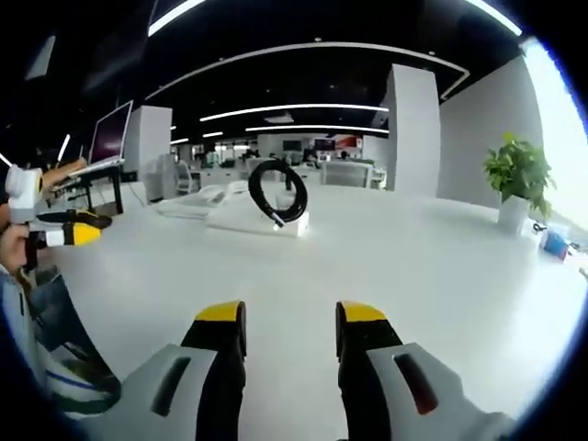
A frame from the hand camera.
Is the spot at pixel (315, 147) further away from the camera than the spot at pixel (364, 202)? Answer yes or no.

yes

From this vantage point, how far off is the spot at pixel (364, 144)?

501.0 centimetres

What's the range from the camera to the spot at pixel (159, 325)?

12.4 centimetres

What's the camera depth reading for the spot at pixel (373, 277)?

21.6 centimetres

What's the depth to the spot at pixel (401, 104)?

218.9 centimetres

